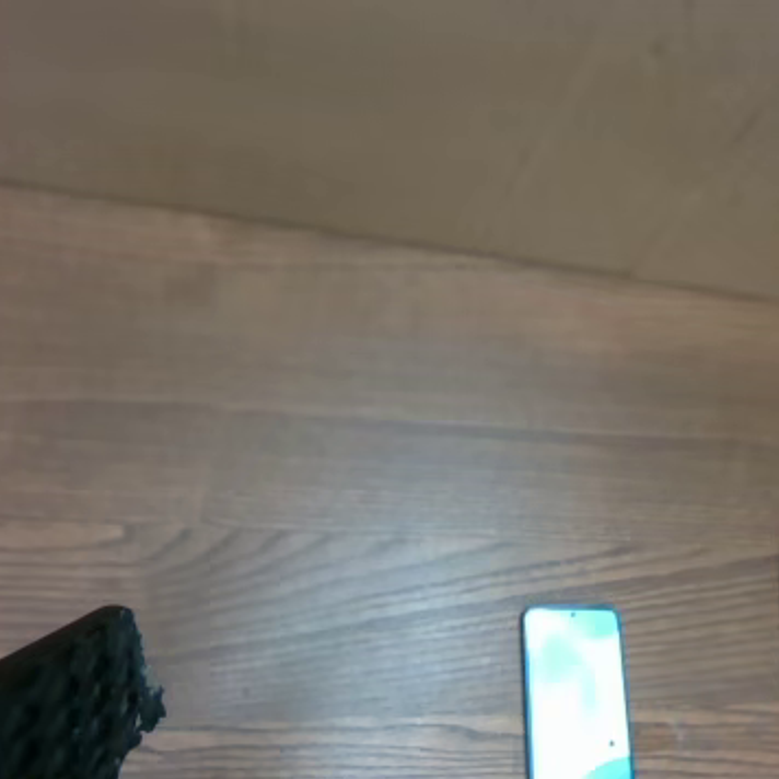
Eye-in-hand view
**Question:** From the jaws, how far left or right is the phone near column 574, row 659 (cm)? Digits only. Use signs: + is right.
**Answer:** +5.9

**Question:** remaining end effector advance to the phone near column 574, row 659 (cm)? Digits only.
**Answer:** 30.6

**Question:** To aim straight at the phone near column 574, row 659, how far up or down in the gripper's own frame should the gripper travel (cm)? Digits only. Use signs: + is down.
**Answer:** +32.4

